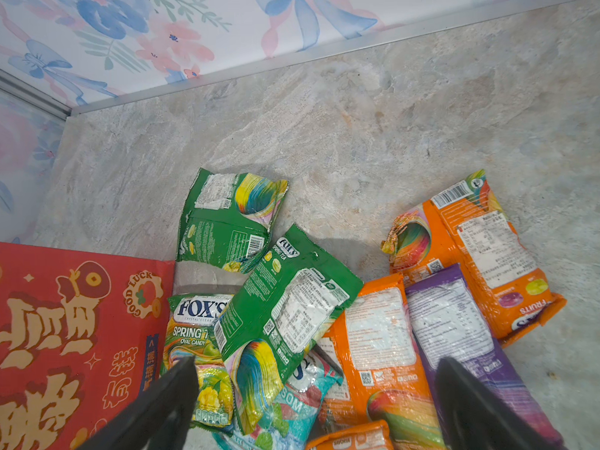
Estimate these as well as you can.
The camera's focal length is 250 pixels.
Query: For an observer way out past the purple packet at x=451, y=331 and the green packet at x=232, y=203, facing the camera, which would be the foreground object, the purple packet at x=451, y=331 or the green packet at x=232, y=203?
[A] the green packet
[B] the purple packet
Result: A
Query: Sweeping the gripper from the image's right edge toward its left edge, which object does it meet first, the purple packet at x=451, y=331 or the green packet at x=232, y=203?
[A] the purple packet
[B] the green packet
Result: A
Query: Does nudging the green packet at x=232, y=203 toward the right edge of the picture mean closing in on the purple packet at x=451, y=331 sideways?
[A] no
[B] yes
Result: B
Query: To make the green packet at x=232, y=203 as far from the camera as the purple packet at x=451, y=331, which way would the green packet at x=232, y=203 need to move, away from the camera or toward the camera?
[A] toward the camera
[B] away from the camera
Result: A
